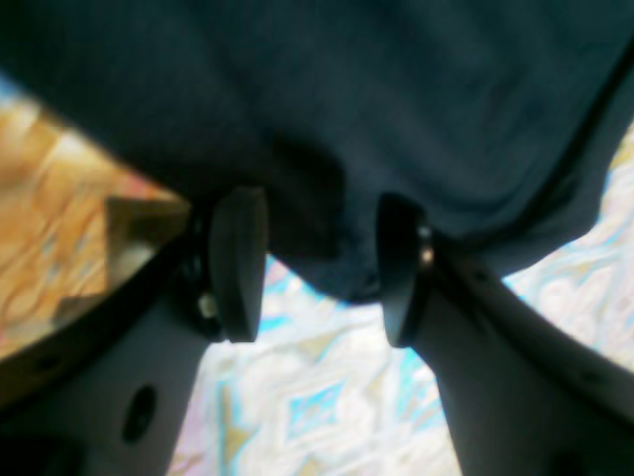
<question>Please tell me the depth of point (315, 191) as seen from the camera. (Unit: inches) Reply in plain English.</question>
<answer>It's about 5.5 inches away.</answer>
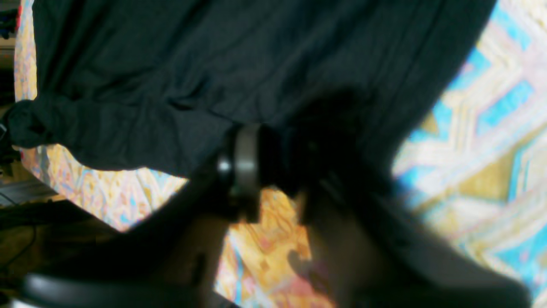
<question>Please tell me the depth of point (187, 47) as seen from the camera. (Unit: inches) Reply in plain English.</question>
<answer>It's about 5.9 inches away.</answer>
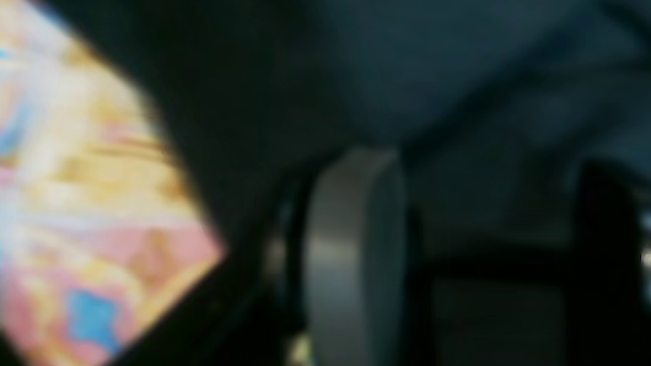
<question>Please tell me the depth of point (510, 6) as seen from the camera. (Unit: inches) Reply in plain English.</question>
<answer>It's about 6.3 inches away.</answer>
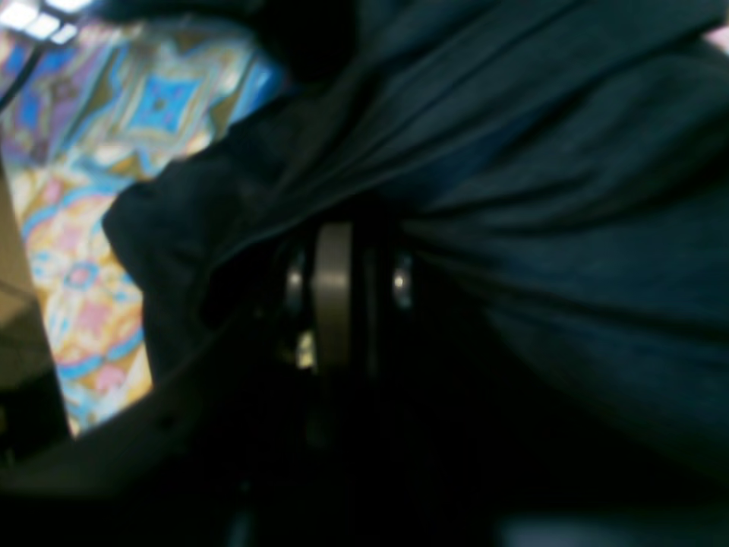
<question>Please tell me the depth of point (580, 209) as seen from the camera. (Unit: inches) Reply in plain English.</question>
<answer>It's about 4.9 inches away.</answer>
